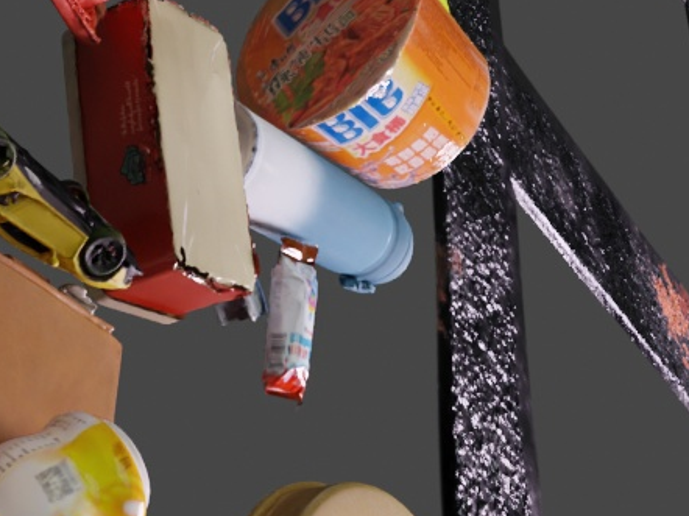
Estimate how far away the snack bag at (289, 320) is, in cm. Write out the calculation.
Edges: (296, 242), (284, 398)
Actual span across the line of sight ~ 9.7 cm
Span in pixels = sqrt((296 - 284)**2 + (398 - 242)**2) = 156 px
Focal length ~ 1430 px
Depth = focal length * actual span / span in pixels = 1430 * 9.7 / 156 = 88.9 cm
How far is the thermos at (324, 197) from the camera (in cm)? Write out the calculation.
Edges: (240, 148), (413, 255)
Actual span across the line of sight ~ 13.2 cm
Span in pixels = sqrt((413 - 240)**2 + (255 - 148)**2) = 203 px
Depth = focal length * actual span / span in pixels = 1430 * 13.2 / 203 = 93.0 cm
